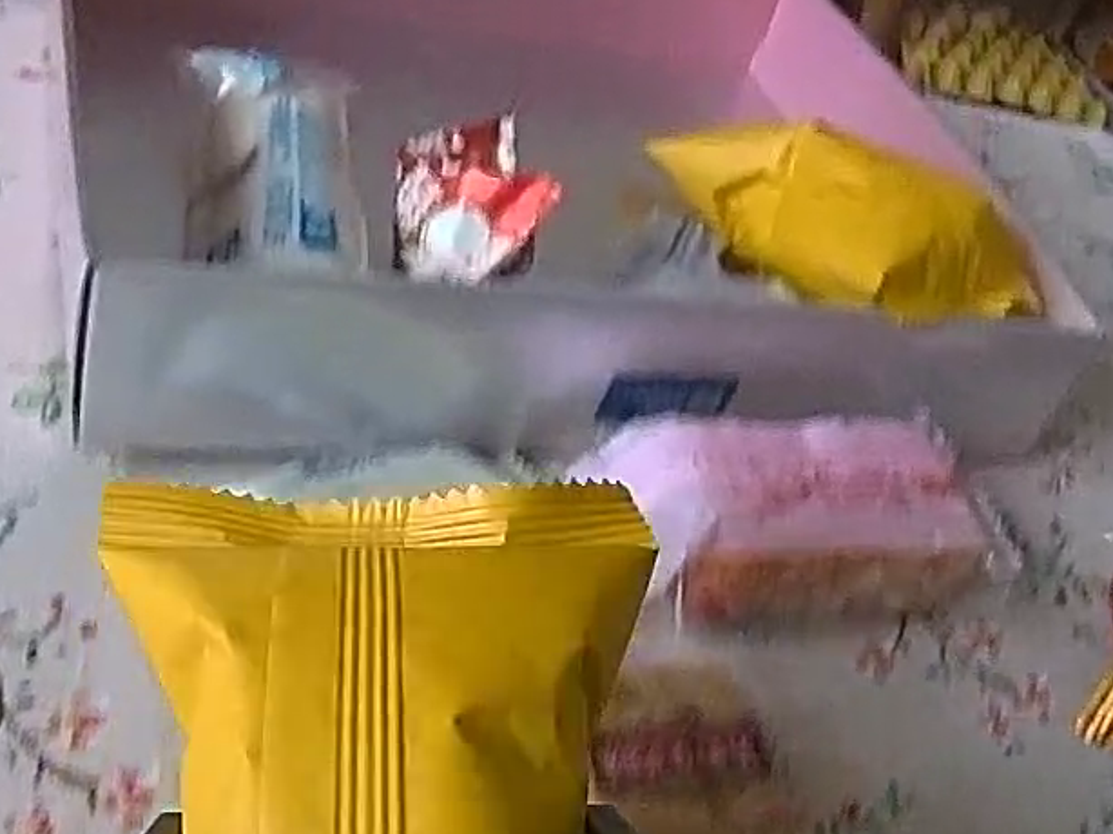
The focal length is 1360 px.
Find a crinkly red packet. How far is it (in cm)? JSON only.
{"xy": [466, 216], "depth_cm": 29.4}
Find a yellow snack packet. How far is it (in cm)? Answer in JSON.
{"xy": [820, 209], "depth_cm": 31.5}
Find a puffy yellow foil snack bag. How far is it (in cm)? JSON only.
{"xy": [387, 684], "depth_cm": 13.0}
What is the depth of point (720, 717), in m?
0.232
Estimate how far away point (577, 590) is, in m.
0.138
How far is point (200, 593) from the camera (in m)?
0.136
